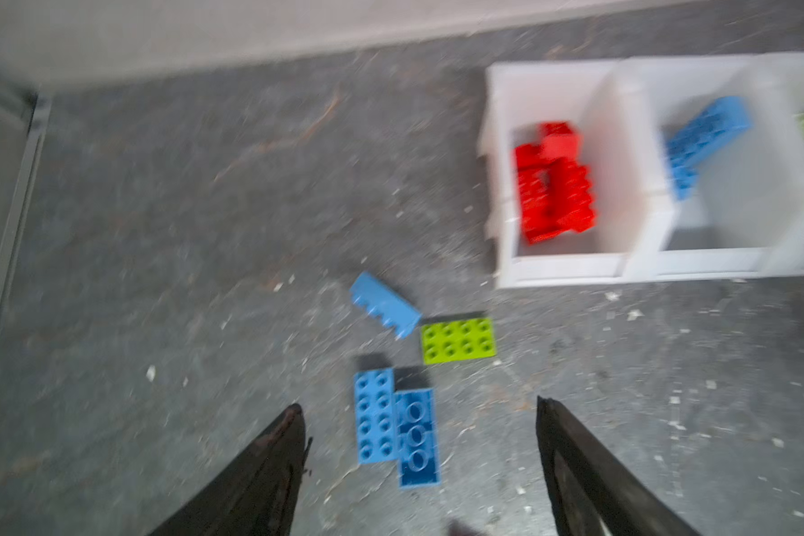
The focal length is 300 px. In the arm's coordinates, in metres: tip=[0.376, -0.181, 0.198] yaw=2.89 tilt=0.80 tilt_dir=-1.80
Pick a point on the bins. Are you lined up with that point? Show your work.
Bins: pixel (554, 271)
Spot straight below the gripper: (425, 388)
Error right in the picture ~ 0.111 m
Error up in the picture ~ 0.089 m
Picture right, in the arm's axes = (cos(yaw), sin(yaw)) = (cos(2.89), sin(2.89)) = (-0.969, 0.249)
Picture up, in the arm's axes = (-sin(yaw), cos(yaw)) = (-0.249, -0.969)
Move = error right * picture right + error up * picture up = 0.111 * (-0.969, 0.249) + 0.089 * (-0.249, -0.969) = (-0.130, -0.059) m
New position = tip + move = (0.376, -0.181) + (-0.130, -0.059) = (0.246, -0.240) m
Distance to move = sqrt((-0.130)**2 + (-0.059)**2) = 0.143 m
Lined up (within 0.02 m)? 0.143 >= 0.02, so no
